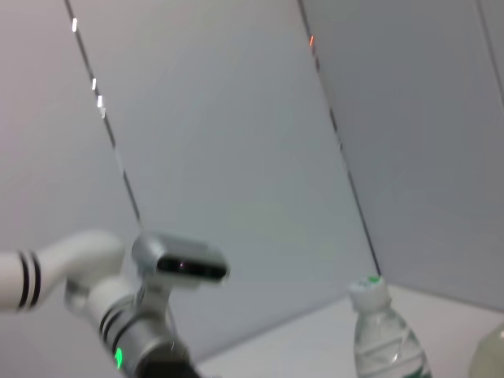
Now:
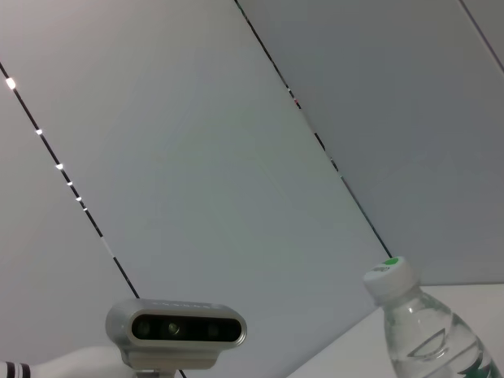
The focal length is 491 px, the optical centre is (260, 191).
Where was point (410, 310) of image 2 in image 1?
[378, 321]
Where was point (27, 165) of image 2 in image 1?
[74, 103]
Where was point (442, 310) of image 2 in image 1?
[402, 325]
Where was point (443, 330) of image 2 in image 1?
[400, 339]
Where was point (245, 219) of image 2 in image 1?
[255, 194]
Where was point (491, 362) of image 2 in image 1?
[428, 373]
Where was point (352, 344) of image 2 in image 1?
[322, 322]
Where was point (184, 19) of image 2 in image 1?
out of view
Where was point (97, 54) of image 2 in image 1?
[155, 13]
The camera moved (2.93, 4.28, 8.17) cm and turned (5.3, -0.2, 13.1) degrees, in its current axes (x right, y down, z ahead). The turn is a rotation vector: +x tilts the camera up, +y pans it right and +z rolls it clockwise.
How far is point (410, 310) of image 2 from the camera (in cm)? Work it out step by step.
Match in image 1: (378, 321)
Lens distortion: small
With the camera's turn undone = (378, 321) rotated by (-5.3, 0.2, -13.1) degrees = (415, 339)
Parallax in y = 339 - 310 = 29 px
Pixels from centre = 339 - 191 = 148 px
Depth = (focal length · move down - pixels from centre · move ahead) / parallax = (491 · 4.28 - 148 · 8.17) / 29 = (2101.48 - 1209.16) / 29 = 892.32 / 29 = 30.8 cm
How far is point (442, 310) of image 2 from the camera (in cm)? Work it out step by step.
Match in image 1: (402, 325)
Lens distortion: small
With the camera's turn undone = (402, 325) rotated by (-5.3, 0.2, -13.1) degrees = (440, 338)
Parallax in y = 338 - 310 = 28 px
Pixels from centre = 338 - 191 = 147 px
Depth = (focal length · move down - pixels from centre · move ahead) / parallax = (491 · 4.28 - 147 · 8.17) / 28 = (2101.48 - 1200.99) / 28 = 900.49 / 28 = 32.2 cm
